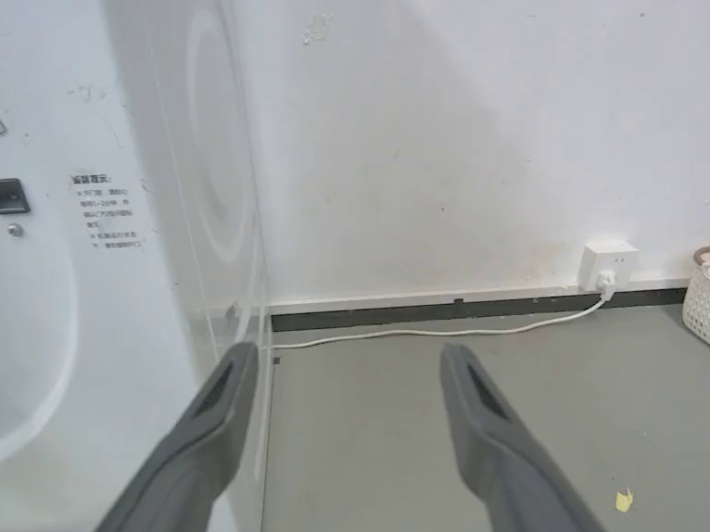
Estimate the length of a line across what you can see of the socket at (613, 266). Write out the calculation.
Actual size ≈ 11.2 cm
Endpoints: (580, 266), (636, 266)
Apparent size = 636 − 580 = 56 px
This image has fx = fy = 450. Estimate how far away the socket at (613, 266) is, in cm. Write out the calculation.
Distance from the camera = focal length × actual size ÷ apparent size = 450 × 11.2 ÷ 56 = 90.0 cm
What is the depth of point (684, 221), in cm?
89.0
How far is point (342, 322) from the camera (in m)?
0.962
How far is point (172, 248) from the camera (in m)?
0.293
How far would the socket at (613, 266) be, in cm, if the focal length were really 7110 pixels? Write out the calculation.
Distance from the camera = focal length × actual size ÷ apparent size = 7110 × 11.2 ÷ 56 = 1422.0 cm
